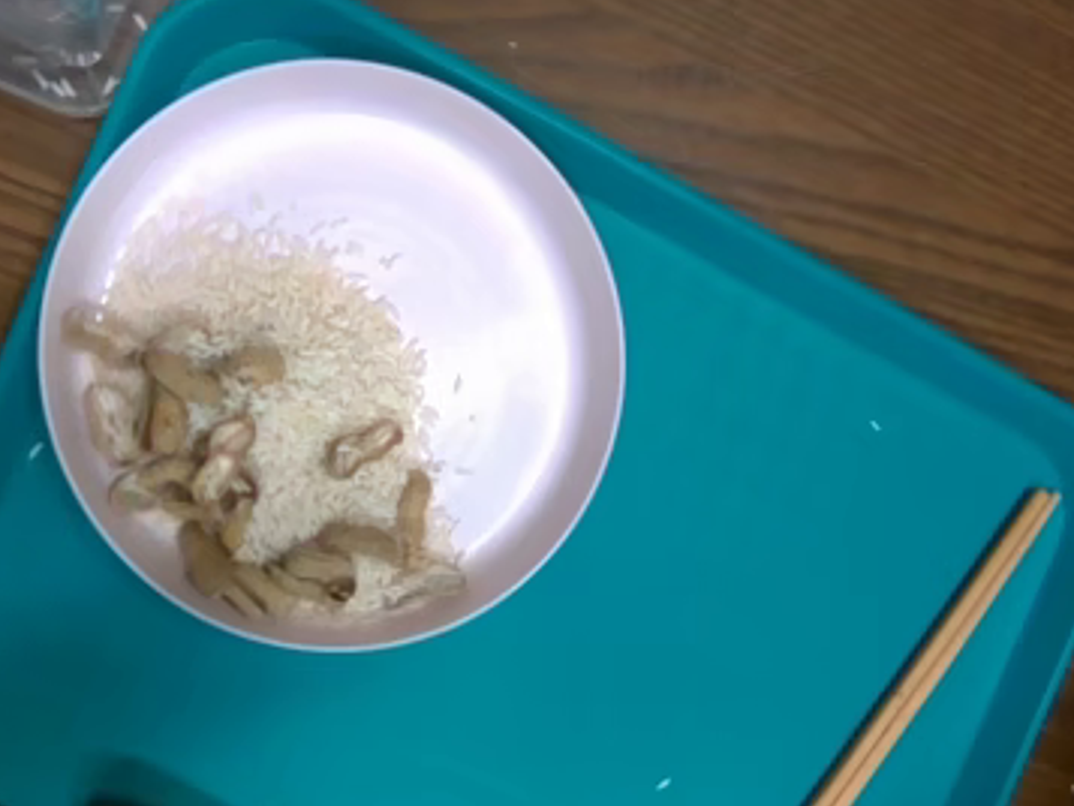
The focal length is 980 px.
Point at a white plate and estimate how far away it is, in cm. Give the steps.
Location: (308, 145)
Opposite edges: (332, 61), (332, 648)
Size in the image = 648 - 61 = 587 px
Actual size: about 18.5 cm
Distance = focal length * actual size / size in the image = 980 * 18.5 / 587 = 30.9 cm
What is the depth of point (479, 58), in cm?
33.2
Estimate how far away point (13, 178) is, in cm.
30.4
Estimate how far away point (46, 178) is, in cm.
30.6
